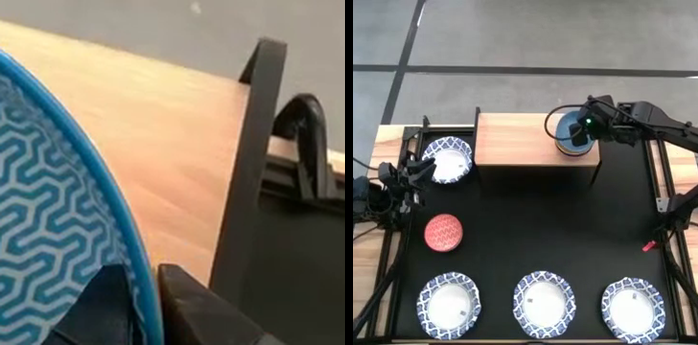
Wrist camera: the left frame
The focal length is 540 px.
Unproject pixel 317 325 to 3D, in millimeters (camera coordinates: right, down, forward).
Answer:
(95, 102, 365)

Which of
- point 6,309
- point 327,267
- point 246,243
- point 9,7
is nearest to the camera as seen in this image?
point 6,309

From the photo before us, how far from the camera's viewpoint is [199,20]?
4.907 ft

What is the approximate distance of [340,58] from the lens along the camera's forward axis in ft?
5.006

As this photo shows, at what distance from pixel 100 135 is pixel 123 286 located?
0.144 metres

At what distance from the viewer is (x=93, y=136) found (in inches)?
9.01

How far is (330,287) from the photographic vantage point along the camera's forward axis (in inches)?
14.85

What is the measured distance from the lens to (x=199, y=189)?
0.229 m

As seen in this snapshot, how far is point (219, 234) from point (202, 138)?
0.148 feet

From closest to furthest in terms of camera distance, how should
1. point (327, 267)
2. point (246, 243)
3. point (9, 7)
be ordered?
point (246, 243) < point (327, 267) < point (9, 7)

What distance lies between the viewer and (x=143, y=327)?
87mm

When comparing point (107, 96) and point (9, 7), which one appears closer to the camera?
point (107, 96)

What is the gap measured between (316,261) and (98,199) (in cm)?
31.1

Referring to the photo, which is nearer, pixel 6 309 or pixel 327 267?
pixel 6 309

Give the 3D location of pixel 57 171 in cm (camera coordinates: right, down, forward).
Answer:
(-2.3, 0.0, 10.6)

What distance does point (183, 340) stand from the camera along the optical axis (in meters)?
0.079

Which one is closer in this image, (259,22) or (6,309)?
(6,309)

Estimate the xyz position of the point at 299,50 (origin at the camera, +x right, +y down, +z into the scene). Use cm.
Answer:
(33.1, -32.3, 151.2)

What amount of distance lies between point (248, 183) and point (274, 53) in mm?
65

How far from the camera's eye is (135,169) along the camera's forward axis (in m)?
0.226

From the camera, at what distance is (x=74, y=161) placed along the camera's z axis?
100 millimetres

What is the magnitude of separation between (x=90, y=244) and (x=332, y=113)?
1418 millimetres

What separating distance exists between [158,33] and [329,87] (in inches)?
18.42
